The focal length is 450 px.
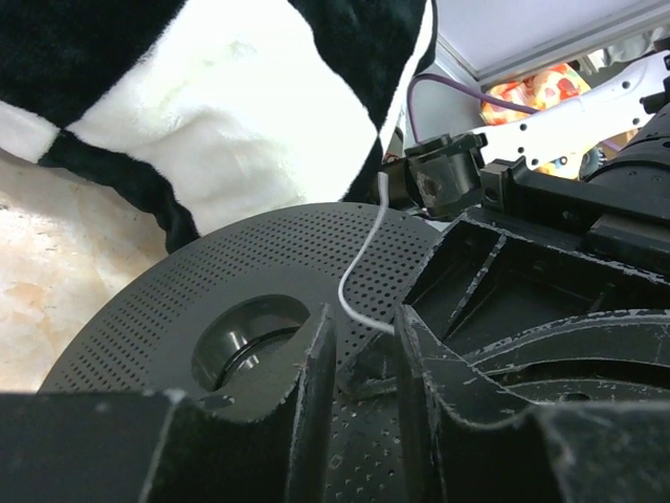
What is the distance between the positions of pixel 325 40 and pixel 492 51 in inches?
22.66

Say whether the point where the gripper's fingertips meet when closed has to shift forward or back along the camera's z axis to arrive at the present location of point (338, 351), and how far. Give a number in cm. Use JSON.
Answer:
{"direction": "forward", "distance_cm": 2.3}

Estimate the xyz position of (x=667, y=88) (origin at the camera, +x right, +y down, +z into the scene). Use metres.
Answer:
(0.173, -0.085, 0.222)

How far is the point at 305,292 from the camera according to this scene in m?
0.199

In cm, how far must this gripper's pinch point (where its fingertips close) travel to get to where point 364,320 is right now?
2.7

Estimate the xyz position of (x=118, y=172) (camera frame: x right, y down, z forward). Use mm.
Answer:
(-138, -51, 297)

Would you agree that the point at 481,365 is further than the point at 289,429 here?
Yes

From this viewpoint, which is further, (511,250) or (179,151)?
(179,151)

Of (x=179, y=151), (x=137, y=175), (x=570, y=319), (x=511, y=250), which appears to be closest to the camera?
(x=570, y=319)

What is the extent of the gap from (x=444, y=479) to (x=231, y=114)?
227mm

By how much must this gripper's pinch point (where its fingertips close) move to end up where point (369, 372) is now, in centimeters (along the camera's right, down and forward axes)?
(0.2, 2.2, 0.7)

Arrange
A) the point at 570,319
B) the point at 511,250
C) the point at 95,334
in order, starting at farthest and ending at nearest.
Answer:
the point at 95,334 → the point at 511,250 → the point at 570,319

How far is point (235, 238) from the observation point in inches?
9.61

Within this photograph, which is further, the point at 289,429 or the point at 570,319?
the point at 570,319

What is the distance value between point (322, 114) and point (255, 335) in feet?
0.459

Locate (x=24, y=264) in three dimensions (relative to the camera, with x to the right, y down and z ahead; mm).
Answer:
(-203, 9, 307)

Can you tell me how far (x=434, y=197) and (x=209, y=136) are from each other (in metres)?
0.264

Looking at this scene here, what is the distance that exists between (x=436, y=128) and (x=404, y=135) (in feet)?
0.277

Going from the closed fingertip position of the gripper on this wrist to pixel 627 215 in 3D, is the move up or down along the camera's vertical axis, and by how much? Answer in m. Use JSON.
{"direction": "up", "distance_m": 0.031}

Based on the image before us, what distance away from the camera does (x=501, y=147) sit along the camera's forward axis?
1.425 feet

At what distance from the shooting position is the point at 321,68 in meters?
0.268

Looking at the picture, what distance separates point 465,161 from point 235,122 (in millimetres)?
262

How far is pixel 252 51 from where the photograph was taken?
0.784 feet

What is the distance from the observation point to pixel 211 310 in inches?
8.40

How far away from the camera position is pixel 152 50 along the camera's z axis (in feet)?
0.729

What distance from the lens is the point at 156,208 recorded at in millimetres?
328

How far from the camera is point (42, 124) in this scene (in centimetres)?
25.6
